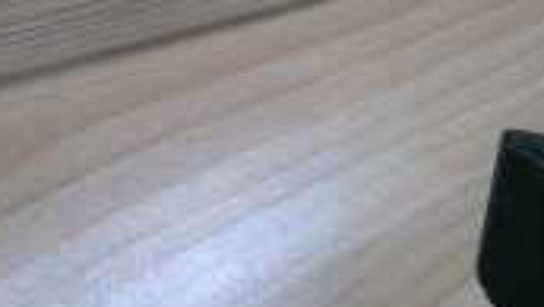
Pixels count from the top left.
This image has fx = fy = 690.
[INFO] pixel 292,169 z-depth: 6.6 in
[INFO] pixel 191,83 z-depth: 6.9 in
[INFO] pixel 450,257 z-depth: 6.6 in
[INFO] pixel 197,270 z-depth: 5.6 in
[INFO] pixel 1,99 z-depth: 6.0 in
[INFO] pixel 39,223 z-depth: 5.4 in
